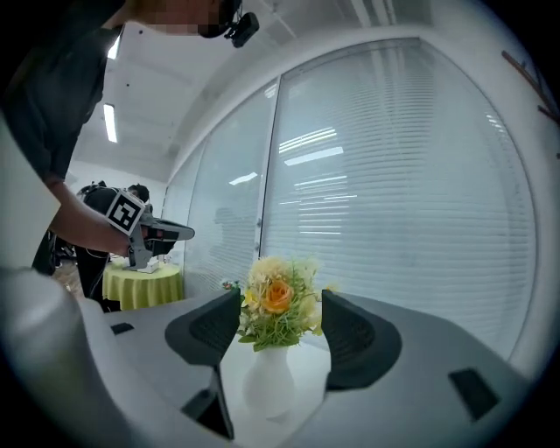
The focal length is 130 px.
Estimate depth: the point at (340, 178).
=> 0.367 metres
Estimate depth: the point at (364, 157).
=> 0.327 metres
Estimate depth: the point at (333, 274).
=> 0.345 metres
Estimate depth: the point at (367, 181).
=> 0.319 metres
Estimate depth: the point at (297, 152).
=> 0.480 metres
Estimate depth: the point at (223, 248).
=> 0.698 metres
